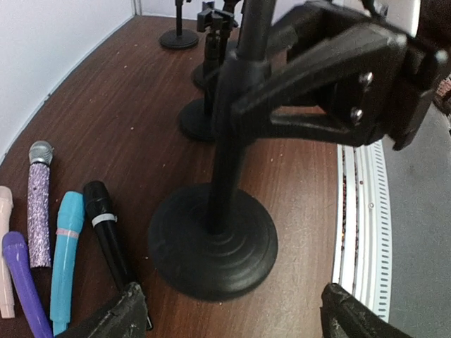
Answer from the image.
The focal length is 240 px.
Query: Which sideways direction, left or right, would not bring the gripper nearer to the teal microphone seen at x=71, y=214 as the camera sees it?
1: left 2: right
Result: 2
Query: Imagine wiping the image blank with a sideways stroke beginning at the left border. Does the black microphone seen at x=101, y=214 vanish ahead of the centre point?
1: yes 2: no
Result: 1
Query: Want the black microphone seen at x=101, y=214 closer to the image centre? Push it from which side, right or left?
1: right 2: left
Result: 2
